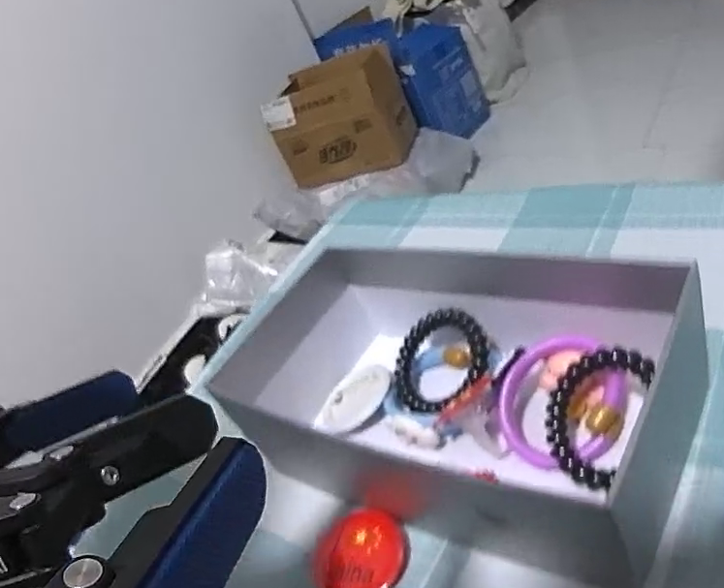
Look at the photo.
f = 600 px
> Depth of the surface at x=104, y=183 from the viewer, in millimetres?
Roughly 1060 millimetres.
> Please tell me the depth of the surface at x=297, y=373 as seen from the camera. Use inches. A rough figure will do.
Looks like 11 inches.
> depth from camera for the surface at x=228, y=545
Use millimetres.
That's 93 millimetres.
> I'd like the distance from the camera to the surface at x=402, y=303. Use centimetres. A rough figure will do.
Somewhere near 29 centimetres.
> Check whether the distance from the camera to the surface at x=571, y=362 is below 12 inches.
yes
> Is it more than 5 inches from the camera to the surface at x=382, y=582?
yes
